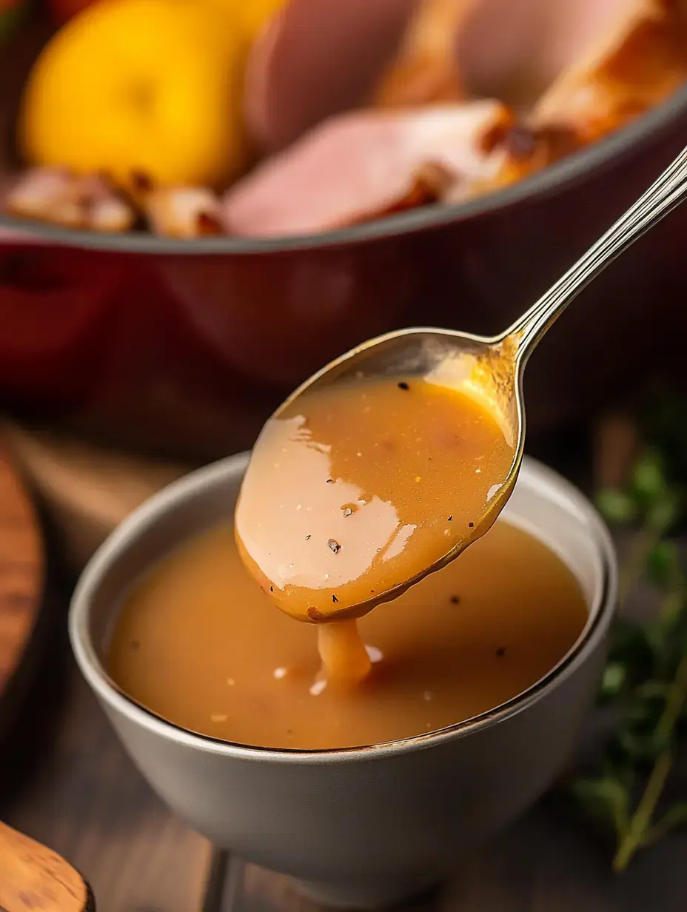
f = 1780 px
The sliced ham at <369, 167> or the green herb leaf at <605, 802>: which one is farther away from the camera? the sliced ham
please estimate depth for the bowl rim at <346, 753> 33.3 cm
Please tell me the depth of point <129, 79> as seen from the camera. 55.0 cm
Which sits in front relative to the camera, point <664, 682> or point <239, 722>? point <239, 722>
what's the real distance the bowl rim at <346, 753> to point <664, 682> 12.6 cm
